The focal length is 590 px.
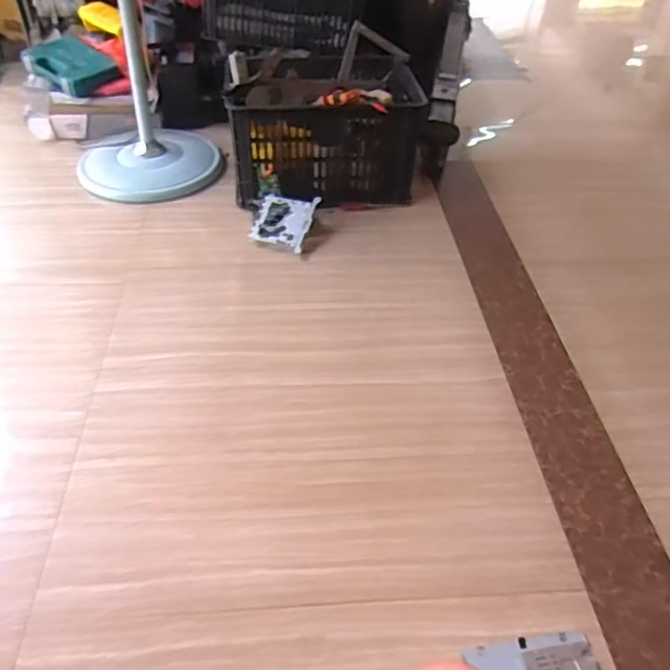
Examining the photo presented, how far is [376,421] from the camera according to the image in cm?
109.1

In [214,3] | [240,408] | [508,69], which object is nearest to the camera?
[240,408]

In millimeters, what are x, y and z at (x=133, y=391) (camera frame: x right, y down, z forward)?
(-389, 109, 1133)

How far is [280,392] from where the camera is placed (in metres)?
1.129

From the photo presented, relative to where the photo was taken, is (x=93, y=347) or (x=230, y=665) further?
(x=93, y=347)

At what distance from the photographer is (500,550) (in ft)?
3.053

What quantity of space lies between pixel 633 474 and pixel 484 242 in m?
0.681

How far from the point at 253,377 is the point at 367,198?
27.86 inches

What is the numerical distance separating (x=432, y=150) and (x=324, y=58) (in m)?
0.462

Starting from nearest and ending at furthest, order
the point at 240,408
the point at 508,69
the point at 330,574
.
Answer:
the point at 330,574, the point at 240,408, the point at 508,69

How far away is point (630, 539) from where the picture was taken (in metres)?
0.939

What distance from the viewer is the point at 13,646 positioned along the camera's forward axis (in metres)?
0.786

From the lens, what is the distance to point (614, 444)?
1.077 metres

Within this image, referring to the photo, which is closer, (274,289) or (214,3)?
(274,289)

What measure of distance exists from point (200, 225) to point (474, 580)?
43.24 inches

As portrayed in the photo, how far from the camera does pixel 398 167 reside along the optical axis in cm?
158.5

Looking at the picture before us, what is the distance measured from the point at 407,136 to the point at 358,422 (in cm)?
82.6

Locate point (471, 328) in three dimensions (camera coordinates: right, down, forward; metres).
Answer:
(0.296, -0.014, 1.279)

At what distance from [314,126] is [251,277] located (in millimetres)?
427

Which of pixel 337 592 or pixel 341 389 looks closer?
pixel 337 592

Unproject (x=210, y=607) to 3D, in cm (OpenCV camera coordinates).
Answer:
(-18.0, 39.4, 85.2)

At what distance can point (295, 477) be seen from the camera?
1006 millimetres

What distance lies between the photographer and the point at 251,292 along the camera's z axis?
1340 mm
